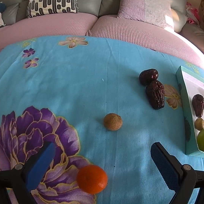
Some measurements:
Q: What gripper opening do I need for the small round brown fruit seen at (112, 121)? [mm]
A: 27 millimeters
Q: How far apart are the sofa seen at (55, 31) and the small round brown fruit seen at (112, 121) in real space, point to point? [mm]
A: 448 millimeters
